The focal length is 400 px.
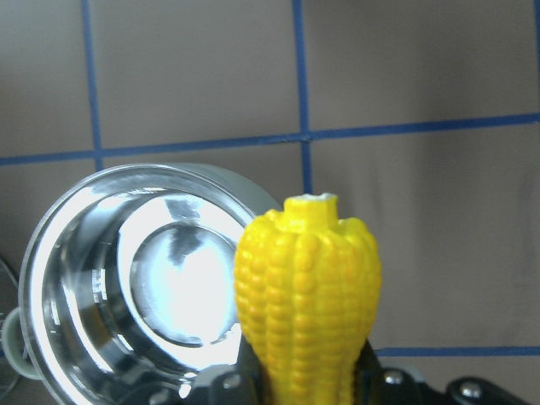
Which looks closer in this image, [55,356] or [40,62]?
[55,356]

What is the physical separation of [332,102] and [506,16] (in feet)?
0.620

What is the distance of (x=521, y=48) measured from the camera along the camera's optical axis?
391mm

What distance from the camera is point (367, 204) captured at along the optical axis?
16.56 inches

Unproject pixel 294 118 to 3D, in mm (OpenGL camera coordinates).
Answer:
(27, 90, -427)

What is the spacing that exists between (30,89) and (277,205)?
1.102ft

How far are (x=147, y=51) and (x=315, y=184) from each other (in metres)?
0.241

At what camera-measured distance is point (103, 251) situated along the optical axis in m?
0.400

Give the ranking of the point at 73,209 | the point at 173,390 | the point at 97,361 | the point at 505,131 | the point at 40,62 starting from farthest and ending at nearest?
the point at 40,62, the point at 505,131, the point at 97,361, the point at 73,209, the point at 173,390

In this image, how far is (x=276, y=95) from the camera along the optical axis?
16.84 inches

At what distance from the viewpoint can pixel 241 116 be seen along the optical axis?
0.435 meters

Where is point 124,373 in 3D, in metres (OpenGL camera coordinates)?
(-0.141, -0.166, -0.384)

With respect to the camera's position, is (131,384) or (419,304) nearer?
(131,384)

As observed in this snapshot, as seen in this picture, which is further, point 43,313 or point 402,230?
point 402,230

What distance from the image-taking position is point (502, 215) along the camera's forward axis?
402 millimetres

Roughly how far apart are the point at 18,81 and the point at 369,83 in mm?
408

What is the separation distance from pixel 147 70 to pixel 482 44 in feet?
1.167

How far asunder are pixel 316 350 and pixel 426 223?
33.1 centimetres

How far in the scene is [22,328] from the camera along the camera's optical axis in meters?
0.333

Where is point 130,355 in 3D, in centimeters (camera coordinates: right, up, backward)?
(-14.1, -15.6, -40.1)

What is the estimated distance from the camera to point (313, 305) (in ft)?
0.379

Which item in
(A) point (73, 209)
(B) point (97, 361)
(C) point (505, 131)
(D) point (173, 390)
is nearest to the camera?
(D) point (173, 390)

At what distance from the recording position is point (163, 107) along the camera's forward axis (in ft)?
1.465
